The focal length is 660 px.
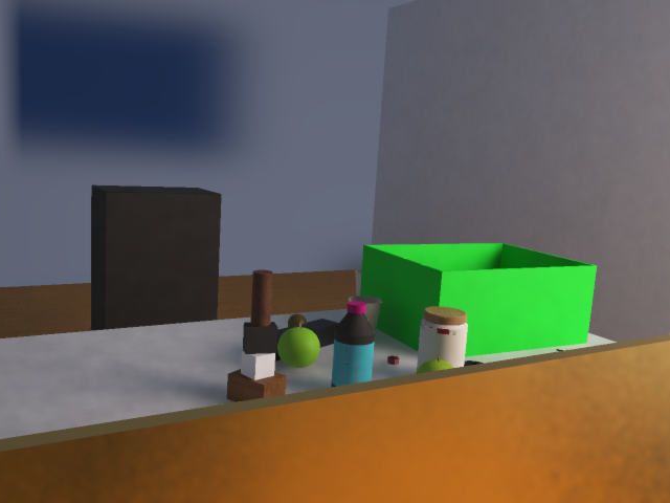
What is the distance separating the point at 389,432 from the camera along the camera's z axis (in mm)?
624

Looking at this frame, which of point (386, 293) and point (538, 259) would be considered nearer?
point (386, 293)

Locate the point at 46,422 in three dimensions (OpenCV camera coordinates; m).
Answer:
(-0.380, 0.226, 0.882)

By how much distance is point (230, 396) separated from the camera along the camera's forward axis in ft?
3.249

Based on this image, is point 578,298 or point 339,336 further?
point 578,298

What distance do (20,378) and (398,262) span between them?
2.330 ft

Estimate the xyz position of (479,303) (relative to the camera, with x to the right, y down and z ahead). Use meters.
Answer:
(0.278, 0.099, 1.262)

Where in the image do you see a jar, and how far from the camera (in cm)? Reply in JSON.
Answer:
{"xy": [443, 335], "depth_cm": 107.9}

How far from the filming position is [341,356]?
3.352ft

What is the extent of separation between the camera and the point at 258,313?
967 millimetres

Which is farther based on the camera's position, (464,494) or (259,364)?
(259,364)

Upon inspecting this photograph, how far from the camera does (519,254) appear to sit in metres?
1.590

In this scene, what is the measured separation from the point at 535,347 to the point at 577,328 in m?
0.118

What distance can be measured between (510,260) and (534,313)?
1.014 ft

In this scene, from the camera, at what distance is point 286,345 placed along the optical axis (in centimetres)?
112.5

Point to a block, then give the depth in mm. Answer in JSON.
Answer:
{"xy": [253, 388], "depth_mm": 964}

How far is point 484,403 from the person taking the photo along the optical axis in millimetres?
683

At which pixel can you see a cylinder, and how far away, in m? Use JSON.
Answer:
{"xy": [261, 298], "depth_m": 0.963}

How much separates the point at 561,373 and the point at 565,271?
657 millimetres

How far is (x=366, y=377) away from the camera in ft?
3.382
